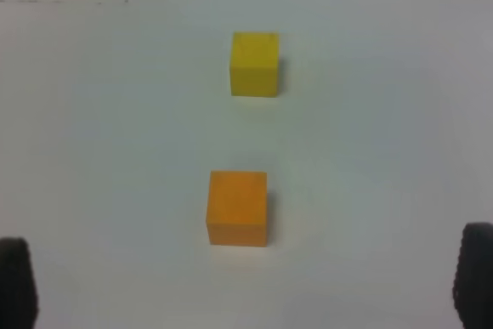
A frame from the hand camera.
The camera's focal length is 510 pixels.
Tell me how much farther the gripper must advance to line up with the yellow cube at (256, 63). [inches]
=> 12.3
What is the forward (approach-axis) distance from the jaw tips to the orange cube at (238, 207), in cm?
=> 20.4
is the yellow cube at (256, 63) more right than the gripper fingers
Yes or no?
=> yes
